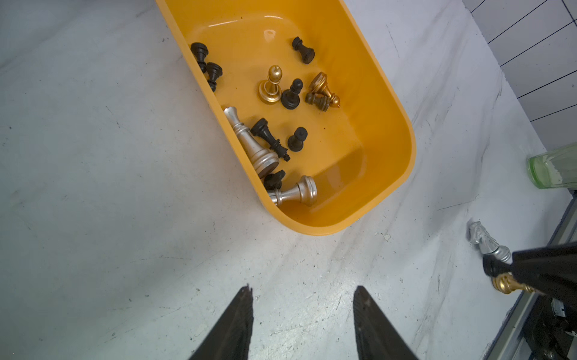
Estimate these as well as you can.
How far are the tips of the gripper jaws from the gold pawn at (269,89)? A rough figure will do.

18 centimeters

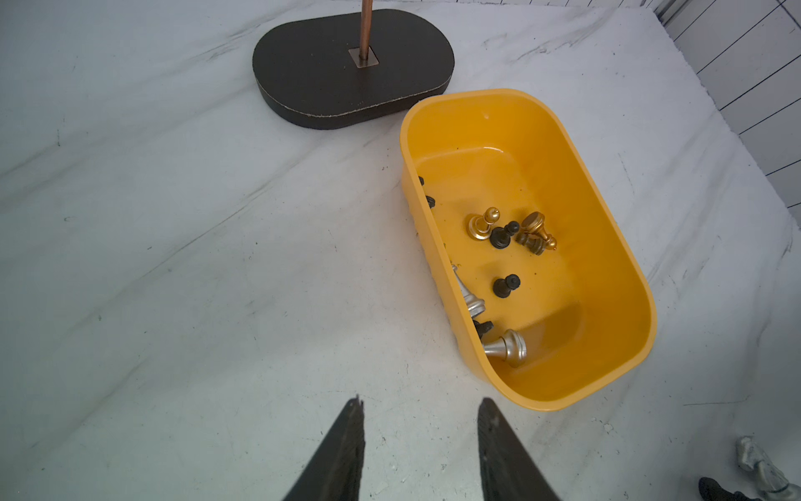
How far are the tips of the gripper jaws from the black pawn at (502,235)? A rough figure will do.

20 centimeters

